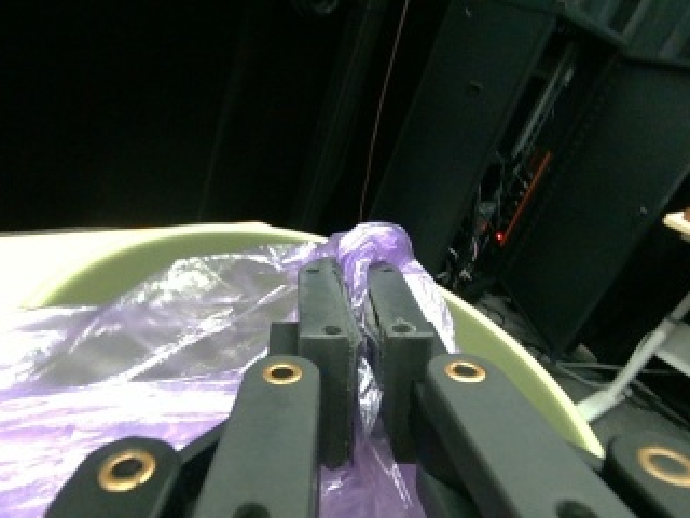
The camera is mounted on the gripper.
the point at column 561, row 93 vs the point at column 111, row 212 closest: point at column 111, row 212
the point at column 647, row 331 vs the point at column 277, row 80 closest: point at column 277, row 80
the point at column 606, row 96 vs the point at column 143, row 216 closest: point at column 143, row 216
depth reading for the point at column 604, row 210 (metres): 1.6
